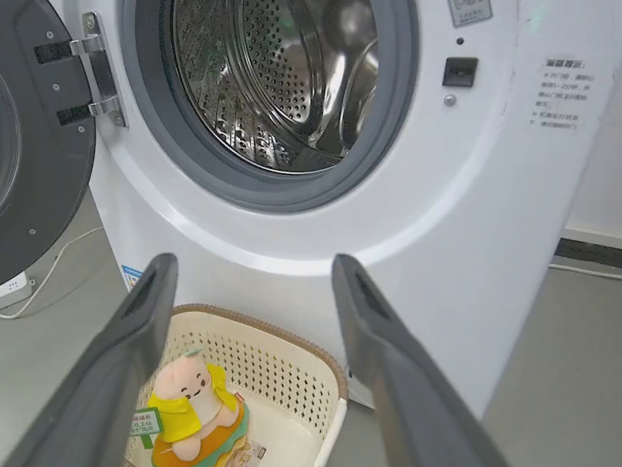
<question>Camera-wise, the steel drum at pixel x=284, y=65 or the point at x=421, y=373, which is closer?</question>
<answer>The point at x=421, y=373 sits closer.</answer>
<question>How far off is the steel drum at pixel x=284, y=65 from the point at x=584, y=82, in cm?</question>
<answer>roughly 57.3 centimetres</answer>
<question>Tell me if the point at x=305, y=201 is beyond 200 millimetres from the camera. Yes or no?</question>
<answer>yes</answer>
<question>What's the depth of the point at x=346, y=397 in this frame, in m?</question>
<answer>That's 0.445 metres.</answer>
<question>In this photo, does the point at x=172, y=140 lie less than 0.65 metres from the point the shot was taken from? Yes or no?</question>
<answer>yes</answer>
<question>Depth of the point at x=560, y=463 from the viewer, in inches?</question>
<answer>About 21.6 inches from the camera.</answer>
